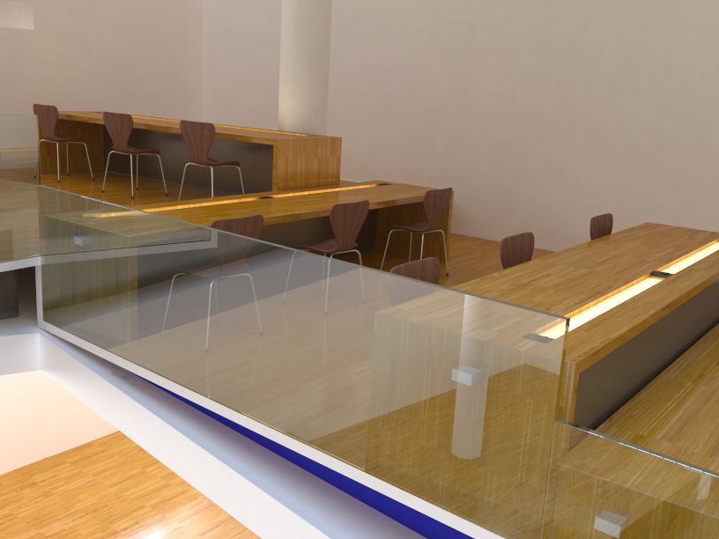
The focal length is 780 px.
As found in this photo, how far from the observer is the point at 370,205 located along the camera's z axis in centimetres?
550

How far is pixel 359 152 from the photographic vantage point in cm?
848

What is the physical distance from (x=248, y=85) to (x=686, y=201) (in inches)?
204

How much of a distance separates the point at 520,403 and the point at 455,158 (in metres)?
5.58

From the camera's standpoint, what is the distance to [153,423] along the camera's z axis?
3743mm

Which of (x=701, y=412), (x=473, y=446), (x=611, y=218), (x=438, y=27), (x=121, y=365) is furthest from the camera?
(x=438, y=27)

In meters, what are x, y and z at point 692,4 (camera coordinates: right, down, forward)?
(2.68, -2.13, 6.26)

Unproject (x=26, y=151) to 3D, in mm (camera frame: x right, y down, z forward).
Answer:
(-1776, -628, 4194)

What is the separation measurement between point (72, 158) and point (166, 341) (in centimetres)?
496

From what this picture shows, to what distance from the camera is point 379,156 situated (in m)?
8.32

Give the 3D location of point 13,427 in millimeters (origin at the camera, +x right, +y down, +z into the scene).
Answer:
(-3769, 1724, 8557)

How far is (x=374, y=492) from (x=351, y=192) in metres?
3.13

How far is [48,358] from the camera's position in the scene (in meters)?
4.39

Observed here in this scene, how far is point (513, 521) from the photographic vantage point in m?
2.50

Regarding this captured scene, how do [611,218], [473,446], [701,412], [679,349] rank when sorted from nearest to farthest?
[473,446], [701,412], [679,349], [611,218]

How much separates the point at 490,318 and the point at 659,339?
115 cm

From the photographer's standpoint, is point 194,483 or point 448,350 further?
point 194,483

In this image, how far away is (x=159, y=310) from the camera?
12.0 ft

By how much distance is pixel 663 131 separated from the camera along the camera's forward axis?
6536 millimetres

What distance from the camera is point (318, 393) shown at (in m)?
3.02

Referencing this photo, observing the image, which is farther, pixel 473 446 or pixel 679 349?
pixel 679 349

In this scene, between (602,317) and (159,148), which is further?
(159,148)

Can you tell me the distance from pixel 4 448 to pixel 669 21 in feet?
25.7
